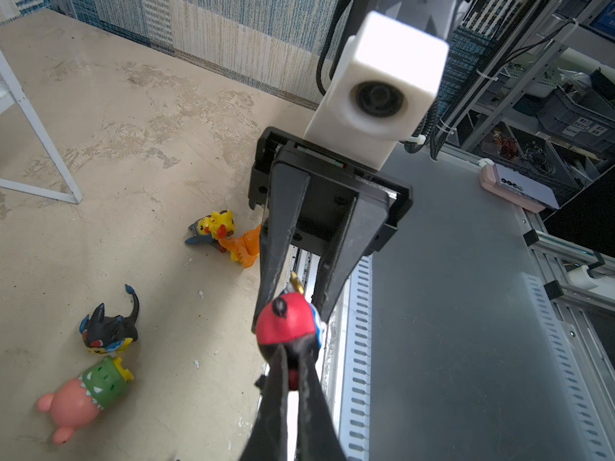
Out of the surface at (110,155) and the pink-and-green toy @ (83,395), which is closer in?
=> Pretty sure it's the pink-and-green toy @ (83,395).
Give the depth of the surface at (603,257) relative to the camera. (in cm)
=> I'd say 62.1 centimeters.
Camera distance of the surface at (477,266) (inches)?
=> It's 20.9 inches away.
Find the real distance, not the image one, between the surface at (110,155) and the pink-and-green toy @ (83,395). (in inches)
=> That's roughly 13.7 inches.
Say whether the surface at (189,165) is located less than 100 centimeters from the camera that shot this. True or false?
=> true
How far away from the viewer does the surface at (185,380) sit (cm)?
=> That's 29.7 centimeters.
